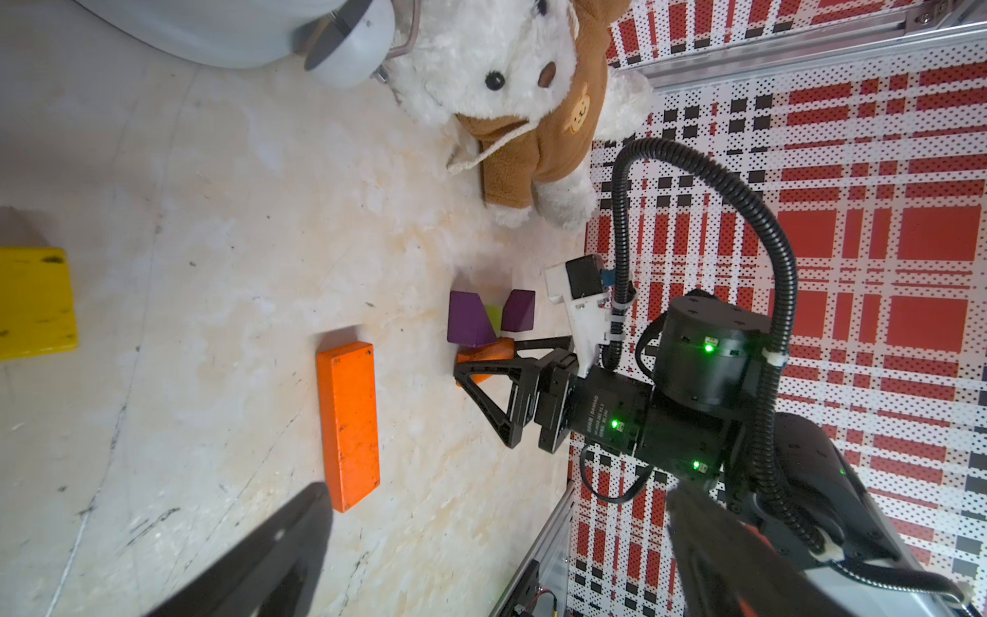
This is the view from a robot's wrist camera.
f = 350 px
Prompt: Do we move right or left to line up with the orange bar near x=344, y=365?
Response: left

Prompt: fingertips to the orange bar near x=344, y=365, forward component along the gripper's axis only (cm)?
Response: 9.7 centimeters

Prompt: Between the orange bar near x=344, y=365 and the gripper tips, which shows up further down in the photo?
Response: the gripper tips

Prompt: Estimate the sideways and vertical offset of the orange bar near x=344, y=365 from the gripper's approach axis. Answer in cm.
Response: 8.6 centimeters to the left; 2.8 centimeters down

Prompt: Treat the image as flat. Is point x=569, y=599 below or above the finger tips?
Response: below

